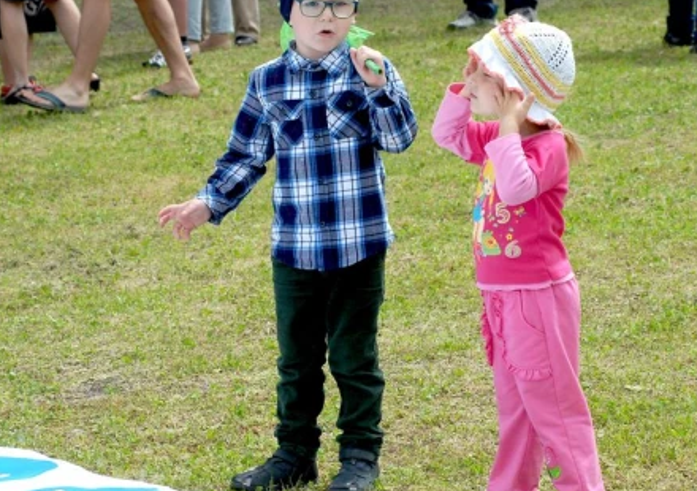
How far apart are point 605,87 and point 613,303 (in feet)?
11.4

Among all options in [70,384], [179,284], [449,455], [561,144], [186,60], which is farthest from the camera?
[186,60]

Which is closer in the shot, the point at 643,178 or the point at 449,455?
the point at 449,455

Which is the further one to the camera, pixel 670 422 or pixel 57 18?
pixel 57 18

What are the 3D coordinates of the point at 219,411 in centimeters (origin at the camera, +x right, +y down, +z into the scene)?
(-40, 51, 505)

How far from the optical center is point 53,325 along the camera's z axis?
6.04 m

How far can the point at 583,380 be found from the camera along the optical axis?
16.6 ft

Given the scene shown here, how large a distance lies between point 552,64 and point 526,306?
0.58 metres

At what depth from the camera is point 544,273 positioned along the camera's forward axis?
3874mm

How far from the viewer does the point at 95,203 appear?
7.69 m

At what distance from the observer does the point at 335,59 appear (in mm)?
4277

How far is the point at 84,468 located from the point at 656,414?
5.43 feet

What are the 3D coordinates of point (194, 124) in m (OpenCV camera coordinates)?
(-0.84, -0.66, 8.92)

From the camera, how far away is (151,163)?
8228mm

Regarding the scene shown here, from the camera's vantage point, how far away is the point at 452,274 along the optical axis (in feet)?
20.7

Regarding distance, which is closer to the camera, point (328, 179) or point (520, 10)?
point (328, 179)

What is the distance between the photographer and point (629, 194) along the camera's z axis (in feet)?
23.7

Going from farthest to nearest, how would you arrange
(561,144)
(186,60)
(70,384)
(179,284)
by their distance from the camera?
(186,60) > (179,284) > (70,384) > (561,144)

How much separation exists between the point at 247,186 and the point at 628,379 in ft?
4.64

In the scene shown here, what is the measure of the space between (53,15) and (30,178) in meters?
2.29

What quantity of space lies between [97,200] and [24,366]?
2225 mm

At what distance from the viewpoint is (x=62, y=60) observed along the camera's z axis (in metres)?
11.4

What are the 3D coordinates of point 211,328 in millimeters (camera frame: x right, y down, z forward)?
(-493, 300, 5882)
